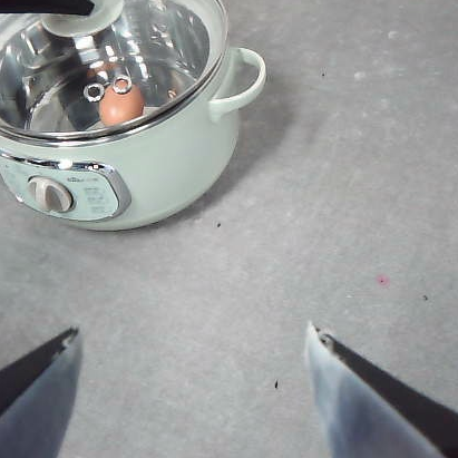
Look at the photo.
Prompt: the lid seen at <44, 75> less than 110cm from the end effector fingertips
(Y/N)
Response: Y

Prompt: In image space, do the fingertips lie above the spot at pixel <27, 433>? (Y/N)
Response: Y

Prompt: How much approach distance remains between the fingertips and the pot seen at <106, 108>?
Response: ~0.368m

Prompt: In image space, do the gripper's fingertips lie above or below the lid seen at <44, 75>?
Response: below

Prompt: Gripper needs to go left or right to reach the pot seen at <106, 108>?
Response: left

